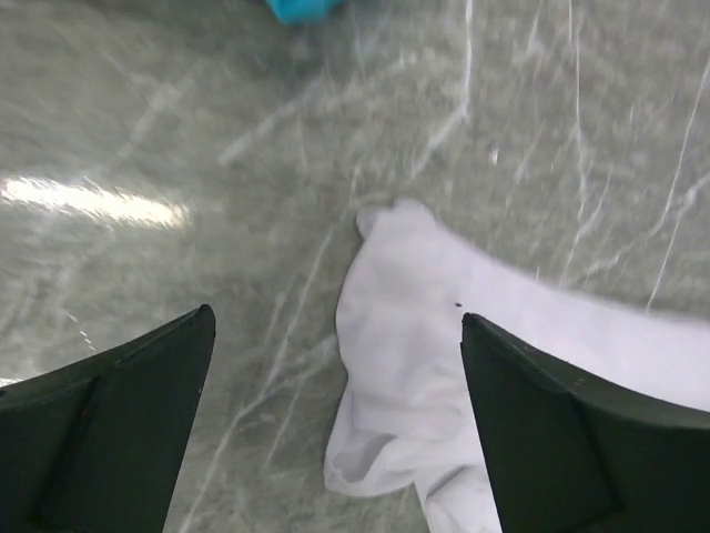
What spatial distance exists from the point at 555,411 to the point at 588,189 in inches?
13.18

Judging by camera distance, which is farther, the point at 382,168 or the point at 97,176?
the point at 382,168

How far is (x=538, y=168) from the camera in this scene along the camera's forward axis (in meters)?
0.339

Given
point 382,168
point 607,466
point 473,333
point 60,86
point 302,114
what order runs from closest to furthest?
point 607,466
point 473,333
point 60,86
point 302,114
point 382,168

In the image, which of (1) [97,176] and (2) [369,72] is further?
(2) [369,72]

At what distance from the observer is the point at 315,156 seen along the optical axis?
0.273 m

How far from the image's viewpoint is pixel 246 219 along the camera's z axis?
258mm

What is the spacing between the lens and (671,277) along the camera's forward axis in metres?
0.400

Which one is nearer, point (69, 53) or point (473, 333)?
point (473, 333)

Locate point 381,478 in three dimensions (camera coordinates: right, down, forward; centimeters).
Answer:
(1.8, 13.6, 28.1)

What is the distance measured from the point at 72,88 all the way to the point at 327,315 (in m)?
0.188

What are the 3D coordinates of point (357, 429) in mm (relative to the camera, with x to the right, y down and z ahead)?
(3, 105, 286)

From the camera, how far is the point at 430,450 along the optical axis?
0.289 meters

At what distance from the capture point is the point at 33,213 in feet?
0.719

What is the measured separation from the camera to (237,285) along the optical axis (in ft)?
0.844

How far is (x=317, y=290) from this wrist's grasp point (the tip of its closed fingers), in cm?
12.7

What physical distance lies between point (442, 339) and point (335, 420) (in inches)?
3.41

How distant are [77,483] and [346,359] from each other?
21.0 centimetres

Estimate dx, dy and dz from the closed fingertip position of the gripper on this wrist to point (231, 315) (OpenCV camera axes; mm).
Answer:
(-66, 10, 107)

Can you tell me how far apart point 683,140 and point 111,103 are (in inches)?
18.64

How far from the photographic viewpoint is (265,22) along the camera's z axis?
0.260 m

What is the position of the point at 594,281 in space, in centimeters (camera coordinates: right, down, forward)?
(20.3, 1.0, 36.3)

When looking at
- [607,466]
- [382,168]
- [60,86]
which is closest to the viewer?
[607,466]

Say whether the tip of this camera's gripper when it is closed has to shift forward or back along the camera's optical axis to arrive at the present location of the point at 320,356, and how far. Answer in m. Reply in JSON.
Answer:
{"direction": "forward", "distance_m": 0.127}

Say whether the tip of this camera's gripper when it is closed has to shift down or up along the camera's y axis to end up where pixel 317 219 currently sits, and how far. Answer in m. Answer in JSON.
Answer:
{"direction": "up", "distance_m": 0.049}

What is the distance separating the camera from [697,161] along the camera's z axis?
16.17 inches

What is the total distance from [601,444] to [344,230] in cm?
22.7
